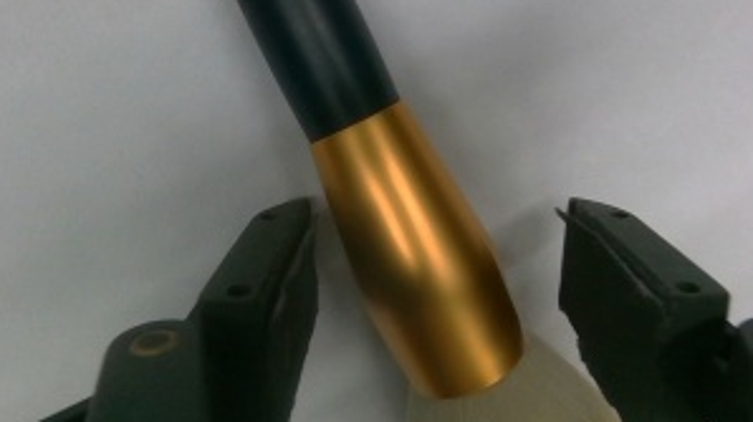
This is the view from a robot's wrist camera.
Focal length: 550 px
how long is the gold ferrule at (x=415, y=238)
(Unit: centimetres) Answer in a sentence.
Lengthwise, the gold ferrule at (x=415, y=238) comes in at around 4.2cm.

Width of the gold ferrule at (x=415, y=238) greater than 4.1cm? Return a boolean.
false

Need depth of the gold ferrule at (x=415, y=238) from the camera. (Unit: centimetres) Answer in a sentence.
The photo places the gold ferrule at (x=415, y=238) at a depth of 7.7cm.

